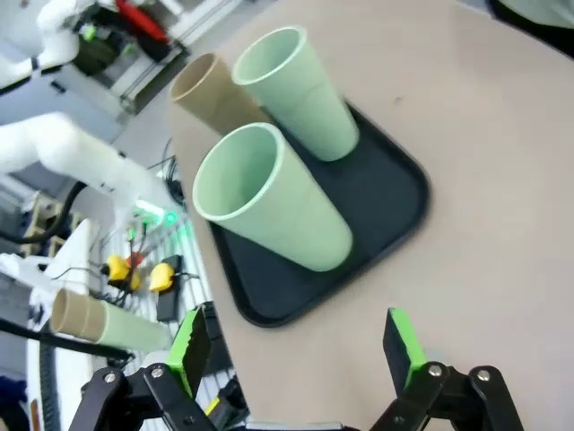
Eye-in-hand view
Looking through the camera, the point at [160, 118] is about 286.9 centimeters away.
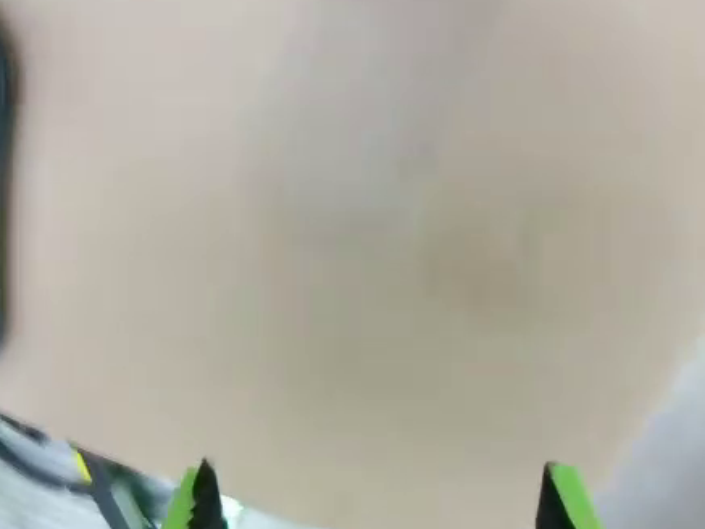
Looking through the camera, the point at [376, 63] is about 27.2 centimeters away.
